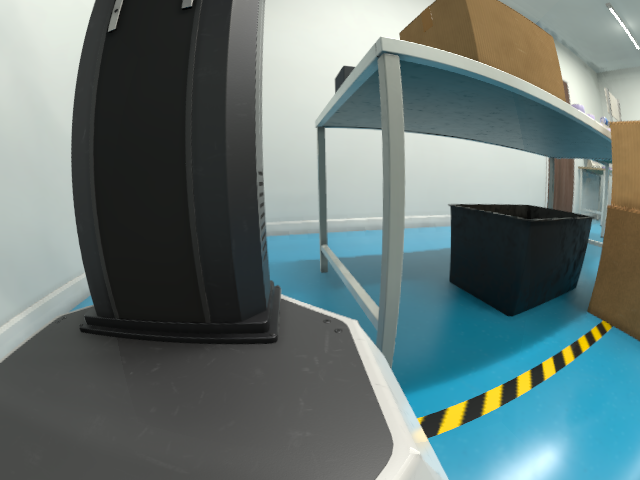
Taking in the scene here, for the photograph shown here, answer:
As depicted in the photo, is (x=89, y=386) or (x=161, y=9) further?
(x=161, y=9)

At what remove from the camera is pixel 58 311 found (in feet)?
2.05

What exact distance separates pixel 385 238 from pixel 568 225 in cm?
76.1

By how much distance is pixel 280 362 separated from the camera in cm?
21.2

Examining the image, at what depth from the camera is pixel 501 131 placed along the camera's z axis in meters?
0.88

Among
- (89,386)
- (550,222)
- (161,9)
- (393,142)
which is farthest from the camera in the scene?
(550,222)

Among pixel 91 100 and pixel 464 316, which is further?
pixel 464 316

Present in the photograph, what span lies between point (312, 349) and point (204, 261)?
0.414 ft

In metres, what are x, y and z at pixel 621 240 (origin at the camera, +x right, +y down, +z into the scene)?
(0.935, 0.002, 0.451)

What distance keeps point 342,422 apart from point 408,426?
50mm

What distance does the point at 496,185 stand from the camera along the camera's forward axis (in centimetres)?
223.5

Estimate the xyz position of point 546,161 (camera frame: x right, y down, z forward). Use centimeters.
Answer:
(269.3, -93.3, 230.3)

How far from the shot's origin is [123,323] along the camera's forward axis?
8.98 inches

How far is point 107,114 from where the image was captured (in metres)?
0.18

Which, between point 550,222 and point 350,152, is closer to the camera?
point 550,222

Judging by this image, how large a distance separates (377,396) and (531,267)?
2.462 ft

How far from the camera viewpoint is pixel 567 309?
0.63 metres

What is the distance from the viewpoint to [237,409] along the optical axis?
0.510 ft

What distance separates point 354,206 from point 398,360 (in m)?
1.58

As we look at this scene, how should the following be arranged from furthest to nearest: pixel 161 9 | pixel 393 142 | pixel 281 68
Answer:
pixel 281 68 → pixel 393 142 → pixel 161 9

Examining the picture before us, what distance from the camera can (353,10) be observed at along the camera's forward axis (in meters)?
1.67

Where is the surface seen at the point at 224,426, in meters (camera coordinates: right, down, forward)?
(-0.062, 0.122, 0.139)

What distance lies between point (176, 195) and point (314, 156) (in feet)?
5.88
